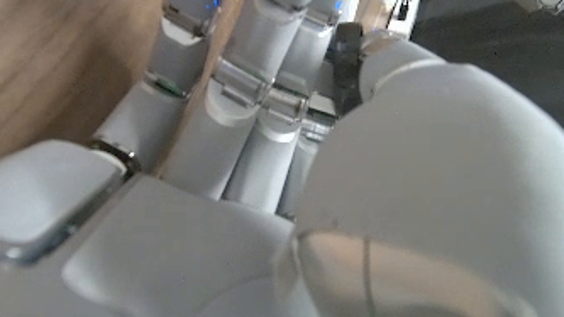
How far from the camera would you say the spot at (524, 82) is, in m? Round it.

About 0.73 m from the camera.

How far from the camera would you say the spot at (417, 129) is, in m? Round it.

About 0.06 m from the camera.

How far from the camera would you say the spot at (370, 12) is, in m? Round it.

About 0.56 m from the camera.

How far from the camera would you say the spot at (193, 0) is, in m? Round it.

About 0.09 m from the camera.

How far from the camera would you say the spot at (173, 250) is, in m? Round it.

About 0.07 m from the camera.

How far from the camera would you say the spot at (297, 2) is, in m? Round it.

About 0.08 m from the camera.

